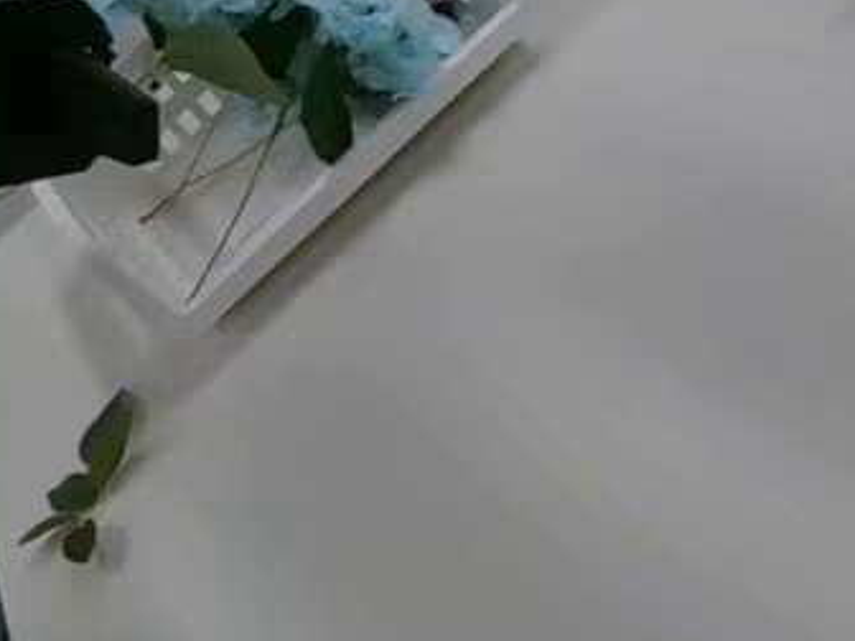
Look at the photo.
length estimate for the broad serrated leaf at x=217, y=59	7.8 cm
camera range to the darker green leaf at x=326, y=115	66.3 cm
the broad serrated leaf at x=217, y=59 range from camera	75.7 cm
